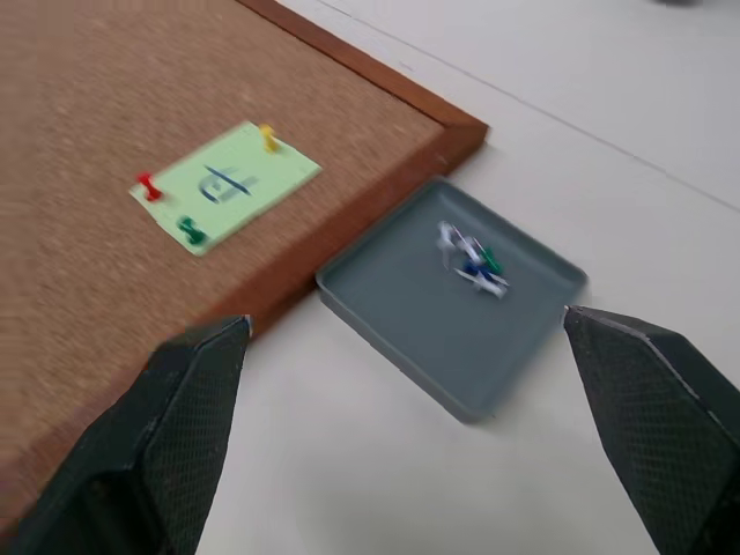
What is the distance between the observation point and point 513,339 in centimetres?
19.9

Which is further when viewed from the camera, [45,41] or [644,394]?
[45,41]

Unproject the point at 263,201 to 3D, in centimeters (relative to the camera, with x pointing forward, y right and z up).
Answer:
(21.6, -4.8, 3.7)

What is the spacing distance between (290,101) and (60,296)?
0.15m

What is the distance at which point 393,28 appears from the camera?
0.33 m

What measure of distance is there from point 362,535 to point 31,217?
19.4 centimetres

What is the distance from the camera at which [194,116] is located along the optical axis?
24.4 centimetres

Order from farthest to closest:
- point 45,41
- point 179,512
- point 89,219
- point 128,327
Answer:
point 45,41 > point 89,219 > point 128,327 > point 179,512

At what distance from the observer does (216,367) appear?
7.9 cm

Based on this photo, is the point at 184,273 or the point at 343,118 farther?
the point at 343,118

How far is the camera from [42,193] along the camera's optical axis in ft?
0.68

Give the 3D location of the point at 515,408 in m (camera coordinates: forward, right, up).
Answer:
(0.185, 0.061, -0.052)

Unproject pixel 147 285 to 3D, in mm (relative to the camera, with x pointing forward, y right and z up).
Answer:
(190, -91, -2)

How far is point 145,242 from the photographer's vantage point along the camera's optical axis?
19.9 centimetres

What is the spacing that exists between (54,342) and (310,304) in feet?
0.33

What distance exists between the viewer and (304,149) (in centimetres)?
23.6

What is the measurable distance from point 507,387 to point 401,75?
7.62 inches

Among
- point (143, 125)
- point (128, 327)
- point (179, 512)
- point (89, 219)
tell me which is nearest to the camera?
point (179, 512)

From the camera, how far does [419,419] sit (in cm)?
18.1

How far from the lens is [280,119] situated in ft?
0.81

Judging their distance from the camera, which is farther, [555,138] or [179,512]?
[555,138]

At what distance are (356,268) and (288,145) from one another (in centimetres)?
8.0

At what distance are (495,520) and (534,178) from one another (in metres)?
0.18
